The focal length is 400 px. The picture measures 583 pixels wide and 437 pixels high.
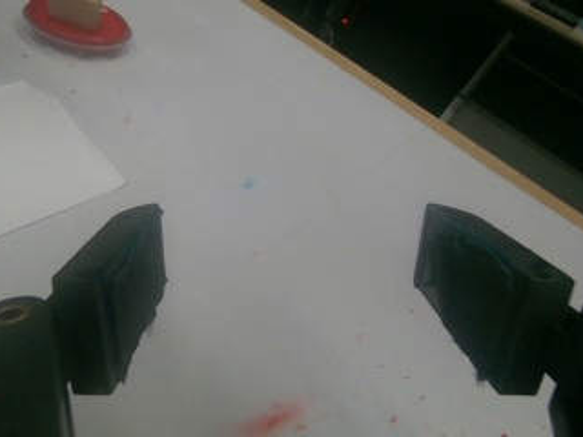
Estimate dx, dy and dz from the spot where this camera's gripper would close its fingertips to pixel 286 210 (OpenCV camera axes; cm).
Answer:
(-0.3, -1.2, 15.0)

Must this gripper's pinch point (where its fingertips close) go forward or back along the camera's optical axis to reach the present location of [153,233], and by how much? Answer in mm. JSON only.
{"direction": "back", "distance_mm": 26}

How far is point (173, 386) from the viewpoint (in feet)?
0.519

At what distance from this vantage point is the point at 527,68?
144.8cm

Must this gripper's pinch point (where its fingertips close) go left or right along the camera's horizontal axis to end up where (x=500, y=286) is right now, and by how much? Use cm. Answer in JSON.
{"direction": "right", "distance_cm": 3.7}

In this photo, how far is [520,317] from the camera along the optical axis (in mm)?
70

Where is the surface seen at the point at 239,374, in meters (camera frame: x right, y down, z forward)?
(-0.023, 0.069, 0.174)

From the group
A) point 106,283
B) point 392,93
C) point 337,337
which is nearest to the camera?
point 106,283

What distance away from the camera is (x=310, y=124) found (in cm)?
35.5

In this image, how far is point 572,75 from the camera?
1386mm

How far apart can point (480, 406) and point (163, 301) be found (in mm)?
173

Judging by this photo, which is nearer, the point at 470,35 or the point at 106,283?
the point at 106,283

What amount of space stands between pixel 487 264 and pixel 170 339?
0.138m

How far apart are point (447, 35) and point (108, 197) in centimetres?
168.7

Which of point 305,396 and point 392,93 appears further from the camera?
point 392,93

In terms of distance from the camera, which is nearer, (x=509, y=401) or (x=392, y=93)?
(x=509, y=401)

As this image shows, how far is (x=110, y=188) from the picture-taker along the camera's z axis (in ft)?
0.708

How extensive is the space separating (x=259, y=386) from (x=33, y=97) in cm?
22.6

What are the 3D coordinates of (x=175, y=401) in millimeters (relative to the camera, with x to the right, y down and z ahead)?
(-47, 74, 155)

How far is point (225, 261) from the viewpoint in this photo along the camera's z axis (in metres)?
0.213

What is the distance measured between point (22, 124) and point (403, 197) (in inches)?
10.81

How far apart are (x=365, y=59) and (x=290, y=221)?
175.6 cm

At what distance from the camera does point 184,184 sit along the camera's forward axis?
0.241 meters

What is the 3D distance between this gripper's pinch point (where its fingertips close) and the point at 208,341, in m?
0.090

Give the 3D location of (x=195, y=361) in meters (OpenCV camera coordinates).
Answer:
(-0.042, 0.062, 0.169)

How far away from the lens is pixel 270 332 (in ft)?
0.638

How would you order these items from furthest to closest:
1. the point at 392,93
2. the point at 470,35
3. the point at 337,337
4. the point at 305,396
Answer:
the point at 470,35
the point at 392,93
the point at 337,337
the point at 305,396
